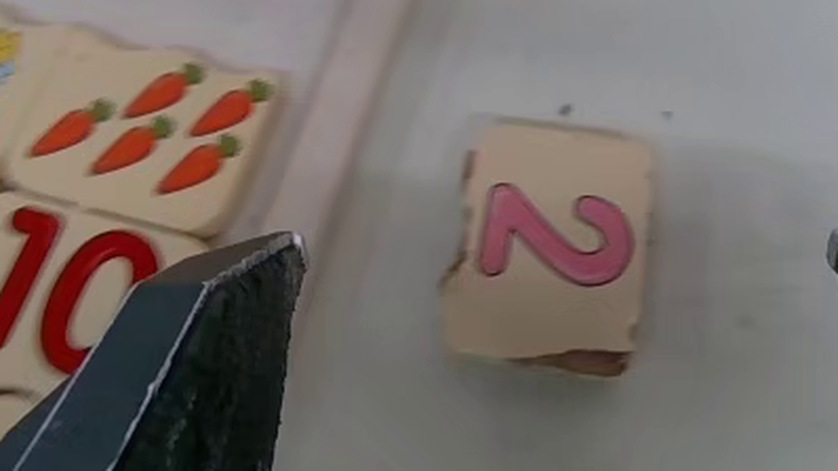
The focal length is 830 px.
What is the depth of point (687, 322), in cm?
11.4
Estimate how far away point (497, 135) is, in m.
0.126
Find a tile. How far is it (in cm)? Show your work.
Pixel: (544, 280)
Endpoints: (465, 231), (646, 261)
Size in the image = √((646 − 465)² + (261 − 231)²) = 183 px
Physical size ≈ 2.6 cm
Distance = focal length × physical size / size in the image = 830 × 2.6 / 183 = 11.8 cm
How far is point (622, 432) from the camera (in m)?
0.109
